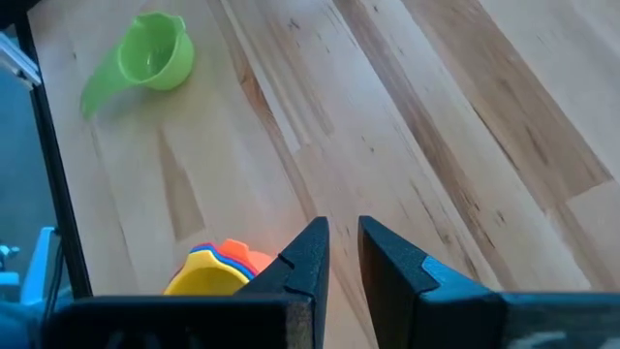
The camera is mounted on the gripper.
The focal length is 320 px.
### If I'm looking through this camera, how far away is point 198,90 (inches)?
11.4 inches.

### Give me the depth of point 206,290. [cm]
20.0 centimetres.

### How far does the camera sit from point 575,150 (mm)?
197 millimetres.

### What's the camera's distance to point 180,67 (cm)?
27.4 centimetres.

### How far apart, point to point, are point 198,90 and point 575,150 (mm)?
296 millimetres.

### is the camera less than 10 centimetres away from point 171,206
Nope.

